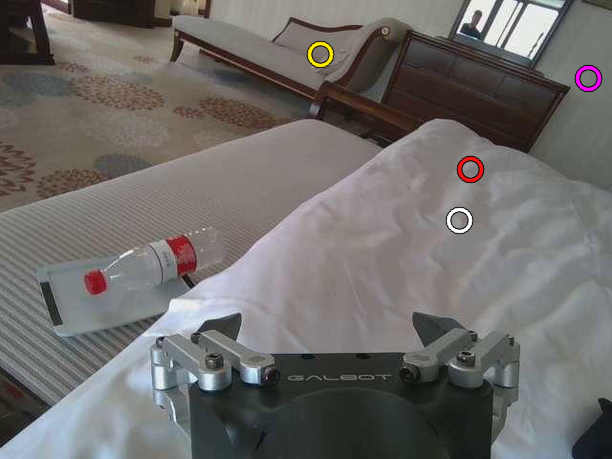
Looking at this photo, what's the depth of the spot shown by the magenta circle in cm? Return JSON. {"estimate_cm": 275}
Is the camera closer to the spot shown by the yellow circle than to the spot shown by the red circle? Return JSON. {"estimate": false}
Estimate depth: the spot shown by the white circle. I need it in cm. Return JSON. {"estimate_cm": 67}
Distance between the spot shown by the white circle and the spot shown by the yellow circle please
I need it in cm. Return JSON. {"estimate_cm": 313}
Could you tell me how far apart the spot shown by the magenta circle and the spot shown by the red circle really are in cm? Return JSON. {"estimate_cm": 258}
